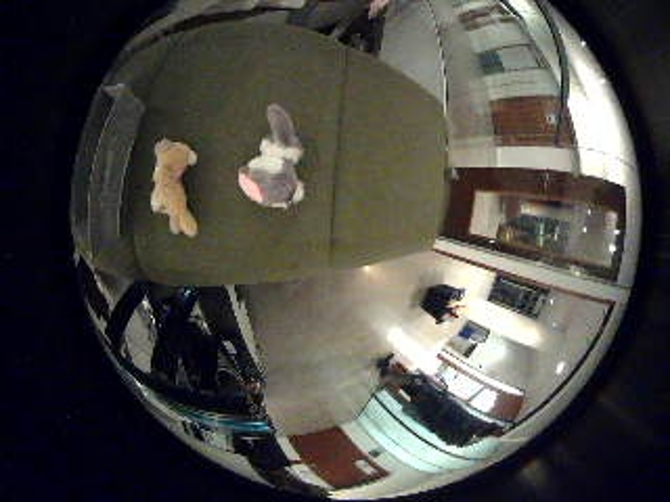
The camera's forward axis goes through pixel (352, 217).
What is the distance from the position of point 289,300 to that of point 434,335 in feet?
9.765

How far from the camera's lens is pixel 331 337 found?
41.16 inches

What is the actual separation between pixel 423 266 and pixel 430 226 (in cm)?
106.1

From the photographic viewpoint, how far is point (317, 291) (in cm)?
93.0

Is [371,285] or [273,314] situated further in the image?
[371,285]

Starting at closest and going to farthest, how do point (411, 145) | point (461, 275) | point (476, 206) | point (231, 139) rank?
point (231, 139) → point (411, 145) → point (476, 206) → point (461, 275)

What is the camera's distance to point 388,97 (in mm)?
444

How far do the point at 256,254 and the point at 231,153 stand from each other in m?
0.231

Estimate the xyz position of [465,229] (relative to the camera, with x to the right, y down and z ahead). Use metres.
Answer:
(1.132, 0.153, 1.377)

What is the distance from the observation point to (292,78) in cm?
28.8

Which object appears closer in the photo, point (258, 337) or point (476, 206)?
point (258, 337)

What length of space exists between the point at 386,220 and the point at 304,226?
0.270 m

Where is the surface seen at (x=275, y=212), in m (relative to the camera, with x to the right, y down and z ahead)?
(-0.181, -0.004, 0.333)

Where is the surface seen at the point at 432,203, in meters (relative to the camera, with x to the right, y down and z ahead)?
(0.347, -0.045, 0.653)

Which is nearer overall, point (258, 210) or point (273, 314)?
point (258, 210)

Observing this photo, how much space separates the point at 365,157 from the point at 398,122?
20.3cm

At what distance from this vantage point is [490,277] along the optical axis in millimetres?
3460

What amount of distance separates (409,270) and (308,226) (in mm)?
1306

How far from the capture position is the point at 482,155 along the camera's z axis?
1266 mm

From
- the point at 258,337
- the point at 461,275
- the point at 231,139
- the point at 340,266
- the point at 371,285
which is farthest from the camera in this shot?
the point at 461,275

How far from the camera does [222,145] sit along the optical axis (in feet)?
0.810

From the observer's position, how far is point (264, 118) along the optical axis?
282mm

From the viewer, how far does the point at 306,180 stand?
360 mm
